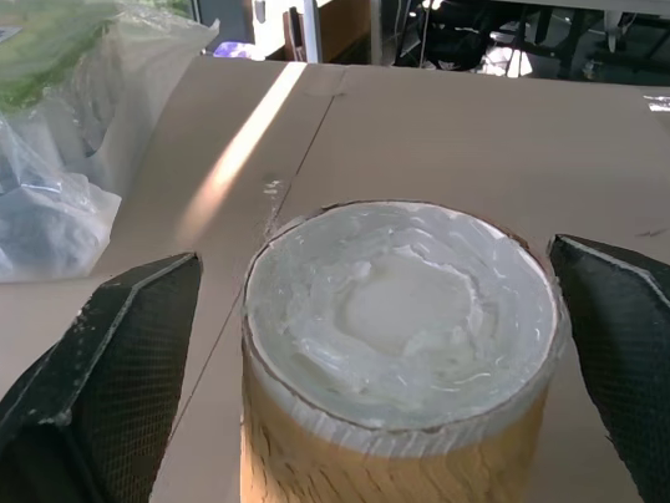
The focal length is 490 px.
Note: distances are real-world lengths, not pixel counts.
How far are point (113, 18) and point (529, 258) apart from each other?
397mm

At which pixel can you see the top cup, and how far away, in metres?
(400,362), 0.073 metres

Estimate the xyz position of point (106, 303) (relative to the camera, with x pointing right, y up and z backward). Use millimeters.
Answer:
(-33, -7, -70)

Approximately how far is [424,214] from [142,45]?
393 millimetres

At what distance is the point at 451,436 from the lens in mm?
66

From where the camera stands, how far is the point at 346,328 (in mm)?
78

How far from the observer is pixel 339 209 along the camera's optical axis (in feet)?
0.32

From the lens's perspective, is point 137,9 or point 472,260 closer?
point 472,260

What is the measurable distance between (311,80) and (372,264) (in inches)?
22.74

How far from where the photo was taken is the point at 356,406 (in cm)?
6.7

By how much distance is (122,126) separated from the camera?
38.9 centimetres

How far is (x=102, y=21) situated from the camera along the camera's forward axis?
0.36m

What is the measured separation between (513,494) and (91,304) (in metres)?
0.07

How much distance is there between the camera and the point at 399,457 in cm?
6.7

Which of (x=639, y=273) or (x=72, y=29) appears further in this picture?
(x=72, y=29)

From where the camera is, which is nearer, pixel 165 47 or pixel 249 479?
pixel 249 479

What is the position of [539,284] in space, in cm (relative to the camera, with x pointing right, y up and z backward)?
(3.4, -0.6, -8.3)

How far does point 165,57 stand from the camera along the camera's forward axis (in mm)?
432
